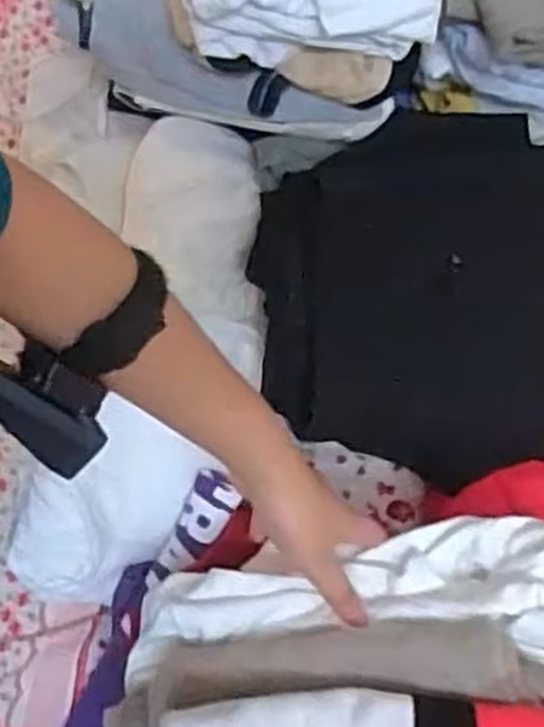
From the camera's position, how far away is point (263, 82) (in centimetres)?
63.7

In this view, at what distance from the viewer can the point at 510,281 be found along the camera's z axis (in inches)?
26.09

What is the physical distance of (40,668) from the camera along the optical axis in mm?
666

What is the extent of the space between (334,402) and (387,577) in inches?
6.86

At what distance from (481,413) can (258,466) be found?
256 mm

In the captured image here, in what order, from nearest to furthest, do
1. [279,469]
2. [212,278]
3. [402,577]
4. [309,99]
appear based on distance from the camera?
[279,469]
[402,577]
[309,99]
[212,278]

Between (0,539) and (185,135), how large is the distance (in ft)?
1.178

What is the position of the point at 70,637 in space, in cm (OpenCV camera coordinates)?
(-15.6, 20.9, 68.0)

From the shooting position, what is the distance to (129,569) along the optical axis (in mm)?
685

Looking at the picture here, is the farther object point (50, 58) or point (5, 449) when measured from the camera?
point (50, 58)

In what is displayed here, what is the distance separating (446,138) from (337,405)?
21.9 cm

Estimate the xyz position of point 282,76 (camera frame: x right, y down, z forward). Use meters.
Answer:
(0.007, -0.206, 0.625)

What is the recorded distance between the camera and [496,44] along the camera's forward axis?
598mm

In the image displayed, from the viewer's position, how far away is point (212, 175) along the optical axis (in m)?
0.709

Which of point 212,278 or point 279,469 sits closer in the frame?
point 279,469

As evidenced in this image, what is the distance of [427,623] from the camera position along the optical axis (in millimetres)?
530

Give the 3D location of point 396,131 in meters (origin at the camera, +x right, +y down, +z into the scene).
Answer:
(0.092, -0.174, 0.661)

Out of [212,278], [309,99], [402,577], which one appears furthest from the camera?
[212,278]

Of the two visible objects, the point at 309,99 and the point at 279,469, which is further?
the point at 309,99

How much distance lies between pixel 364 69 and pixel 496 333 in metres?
0.217

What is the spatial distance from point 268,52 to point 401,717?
420 millimetres

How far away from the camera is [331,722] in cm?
46.4

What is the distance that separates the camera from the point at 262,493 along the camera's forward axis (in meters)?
0.517
